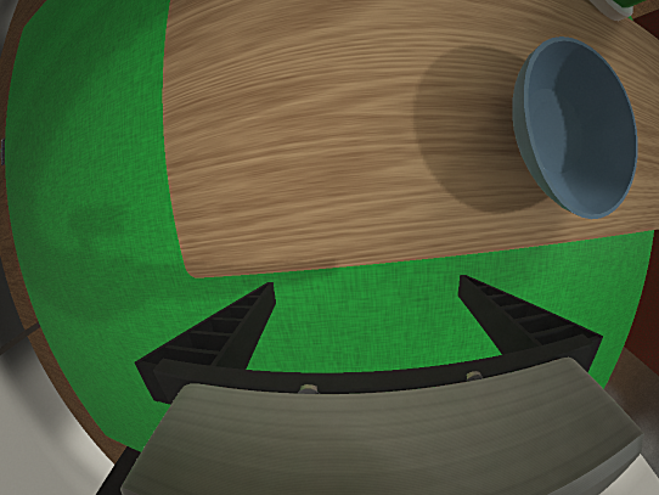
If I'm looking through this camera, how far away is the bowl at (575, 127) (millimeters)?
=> ~128 mm.
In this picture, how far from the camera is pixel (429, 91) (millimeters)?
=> ~141 mm.
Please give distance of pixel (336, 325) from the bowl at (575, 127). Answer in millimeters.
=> ~238 mm.
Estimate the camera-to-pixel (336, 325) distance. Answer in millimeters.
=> ~189 mm.
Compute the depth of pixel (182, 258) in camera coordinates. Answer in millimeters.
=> ~186 mm.
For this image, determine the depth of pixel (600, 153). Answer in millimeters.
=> ~120 mm.
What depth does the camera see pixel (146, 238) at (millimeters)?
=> ~186 mm.
